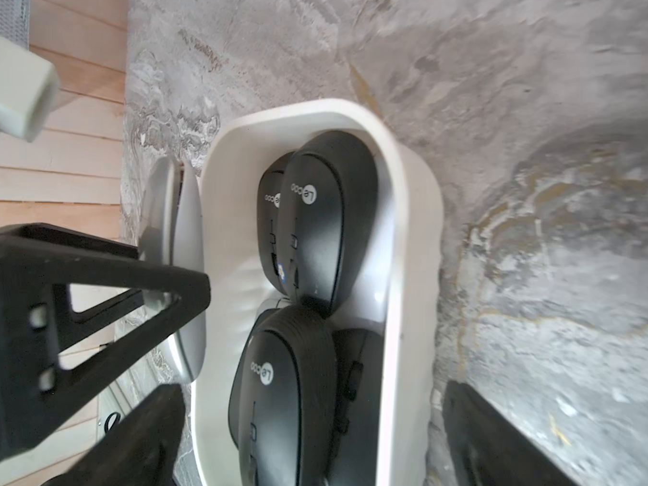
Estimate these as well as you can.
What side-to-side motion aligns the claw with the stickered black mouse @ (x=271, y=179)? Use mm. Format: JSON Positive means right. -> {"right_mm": -32}
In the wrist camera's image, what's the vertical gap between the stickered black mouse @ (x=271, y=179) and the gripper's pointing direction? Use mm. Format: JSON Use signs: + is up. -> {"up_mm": 10}
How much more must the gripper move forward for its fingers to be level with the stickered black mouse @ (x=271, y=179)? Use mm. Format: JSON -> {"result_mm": 147}
